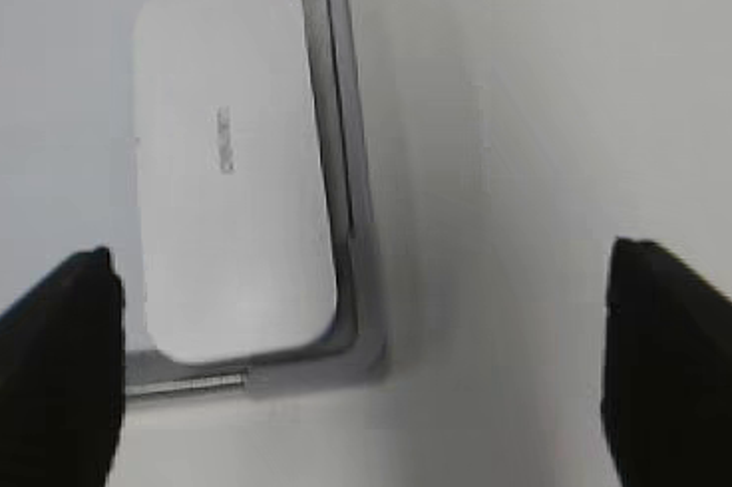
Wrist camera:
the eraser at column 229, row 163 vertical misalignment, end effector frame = Down 8 centimetres.
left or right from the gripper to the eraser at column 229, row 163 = Left.
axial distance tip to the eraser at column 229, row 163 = 19 centimetres.
